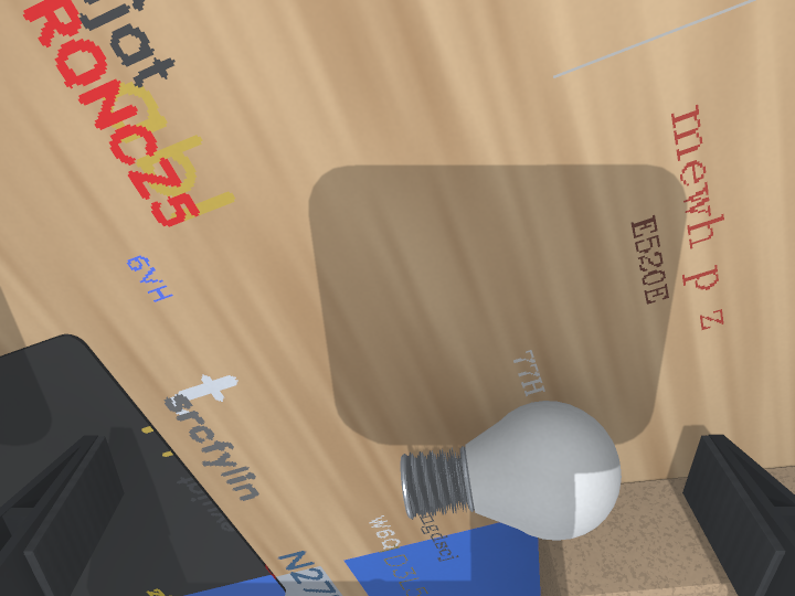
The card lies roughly 2.2 in from the fingertips.
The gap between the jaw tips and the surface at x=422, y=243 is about 1.7 in.
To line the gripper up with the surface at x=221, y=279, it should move 1.2 in left and 1.4 in up.
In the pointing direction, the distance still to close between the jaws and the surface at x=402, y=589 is 0.4 in.
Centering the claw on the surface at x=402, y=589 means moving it 0.0 in right and 2.1 in down.
